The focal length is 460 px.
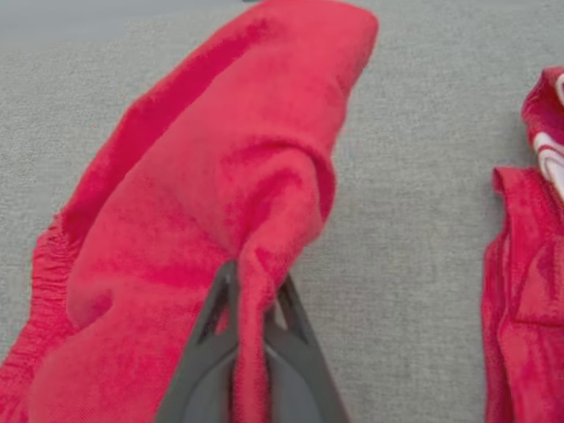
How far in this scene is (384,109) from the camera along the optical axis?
0.254m

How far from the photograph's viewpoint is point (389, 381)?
17.5 centimetres

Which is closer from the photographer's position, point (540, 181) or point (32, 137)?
point (540, 181)

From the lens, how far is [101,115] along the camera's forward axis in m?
0.282

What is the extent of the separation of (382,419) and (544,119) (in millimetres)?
145

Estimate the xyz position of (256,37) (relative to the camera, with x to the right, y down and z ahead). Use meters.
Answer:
(-0.006, -0.041, 0.111)

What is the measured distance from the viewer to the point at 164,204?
0.367ft

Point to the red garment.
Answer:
(226, 158)

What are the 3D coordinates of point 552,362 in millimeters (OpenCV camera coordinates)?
(94, 53, 163)

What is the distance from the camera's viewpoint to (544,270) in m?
0.175

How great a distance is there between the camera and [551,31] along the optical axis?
0.921 ft

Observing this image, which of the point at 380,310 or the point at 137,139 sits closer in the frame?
the point at 137,139

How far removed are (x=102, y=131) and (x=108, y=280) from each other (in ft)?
0.591

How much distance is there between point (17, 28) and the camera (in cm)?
66.3

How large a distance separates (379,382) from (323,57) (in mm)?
125

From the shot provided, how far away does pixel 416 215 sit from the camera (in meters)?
0.212

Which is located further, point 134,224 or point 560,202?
point 560,202

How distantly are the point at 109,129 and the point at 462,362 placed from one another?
225mm
